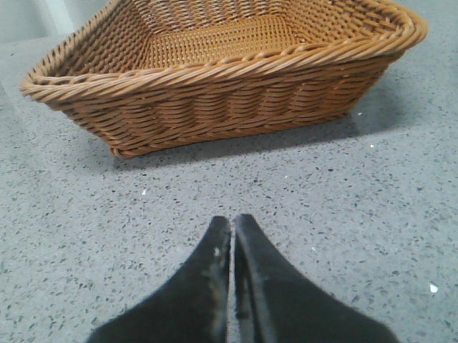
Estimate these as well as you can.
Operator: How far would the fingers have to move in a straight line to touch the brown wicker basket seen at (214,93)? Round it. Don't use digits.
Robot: Eleven centimetres.
